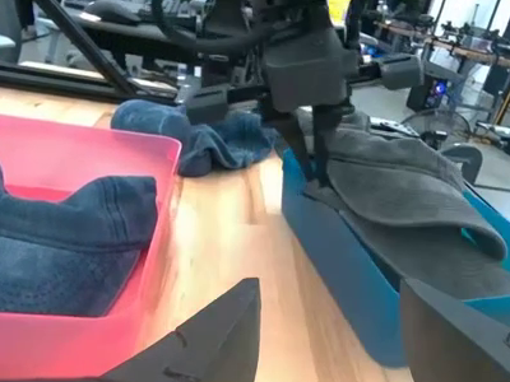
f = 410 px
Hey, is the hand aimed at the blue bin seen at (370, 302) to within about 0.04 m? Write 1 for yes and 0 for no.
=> 0
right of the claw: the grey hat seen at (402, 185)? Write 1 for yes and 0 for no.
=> 1
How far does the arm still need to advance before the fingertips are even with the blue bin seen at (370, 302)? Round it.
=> Roughly 6 in
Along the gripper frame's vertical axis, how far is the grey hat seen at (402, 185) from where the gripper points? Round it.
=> 1 in down
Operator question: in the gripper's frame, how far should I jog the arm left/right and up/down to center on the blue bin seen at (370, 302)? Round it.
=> 2 in to the right and 4 in down
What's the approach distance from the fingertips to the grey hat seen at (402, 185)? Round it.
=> Roughly 8 in
